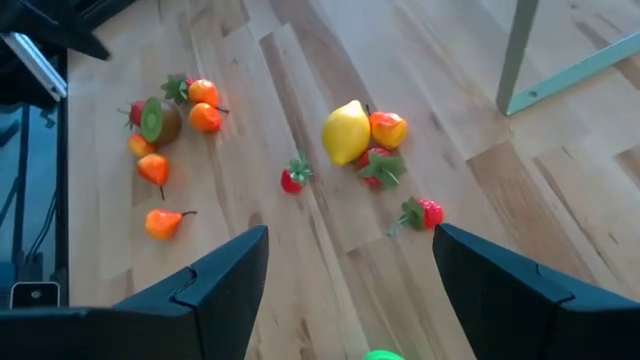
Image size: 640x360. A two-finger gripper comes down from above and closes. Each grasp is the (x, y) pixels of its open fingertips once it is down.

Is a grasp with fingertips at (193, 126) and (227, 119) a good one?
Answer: Yes

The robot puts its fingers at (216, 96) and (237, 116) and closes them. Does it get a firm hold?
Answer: No

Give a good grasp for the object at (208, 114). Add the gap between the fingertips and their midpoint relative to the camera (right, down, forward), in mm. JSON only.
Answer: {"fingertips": [[189, 146], [231, 98]], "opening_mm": 73, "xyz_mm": [-132, -65, 367]}

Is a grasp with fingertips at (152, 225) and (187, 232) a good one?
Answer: Yes

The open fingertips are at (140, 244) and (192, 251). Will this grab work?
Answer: No

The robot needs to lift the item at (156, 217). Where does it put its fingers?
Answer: [[162, 250], [178, 204]]

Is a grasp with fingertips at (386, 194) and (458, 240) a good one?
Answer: No

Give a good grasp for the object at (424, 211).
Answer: [[409, 239], [433, 190]]

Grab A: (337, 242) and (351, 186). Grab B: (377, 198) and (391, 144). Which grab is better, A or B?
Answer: B

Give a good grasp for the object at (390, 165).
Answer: [[352, 184], [411, 156]]

